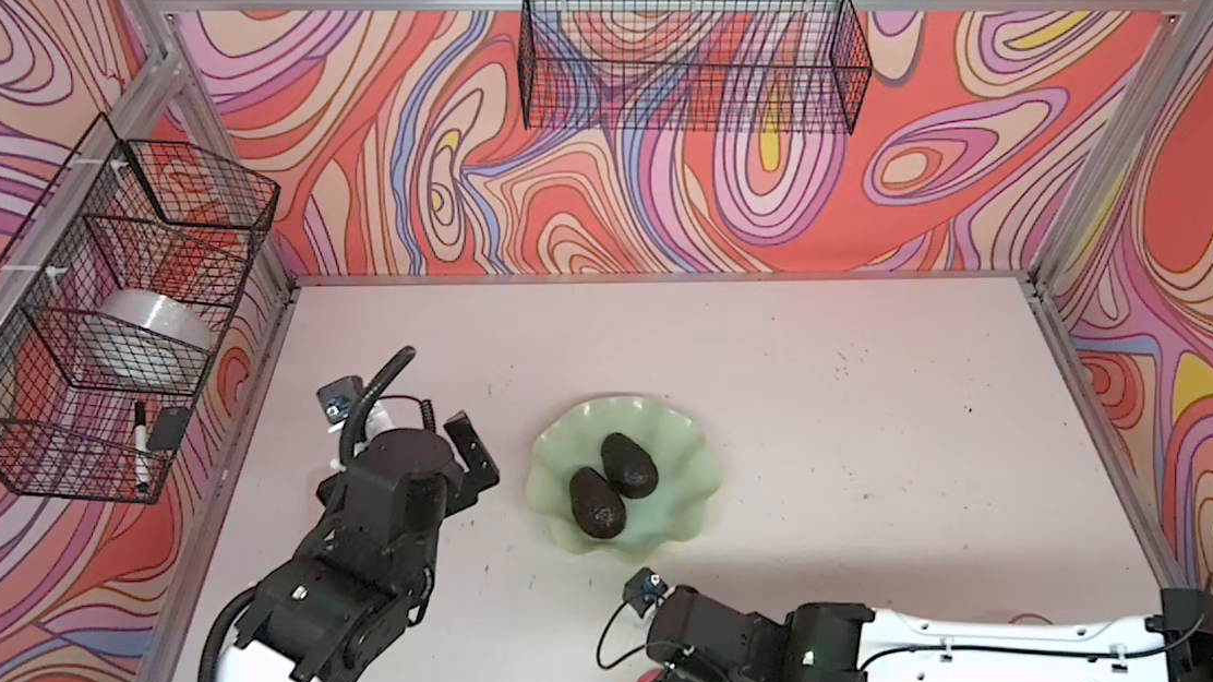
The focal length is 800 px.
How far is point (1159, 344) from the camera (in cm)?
102.0
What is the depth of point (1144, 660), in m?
0.452
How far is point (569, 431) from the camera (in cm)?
99.6
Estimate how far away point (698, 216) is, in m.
1.204
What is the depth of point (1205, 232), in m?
0.920
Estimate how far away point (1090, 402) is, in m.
1.157
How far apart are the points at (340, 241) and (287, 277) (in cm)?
11.0
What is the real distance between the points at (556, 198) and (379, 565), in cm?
73.4
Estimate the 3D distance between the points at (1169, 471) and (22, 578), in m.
1.268
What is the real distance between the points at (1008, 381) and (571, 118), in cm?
70.6
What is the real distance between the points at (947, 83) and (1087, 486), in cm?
55.0
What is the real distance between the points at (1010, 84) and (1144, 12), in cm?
15.8
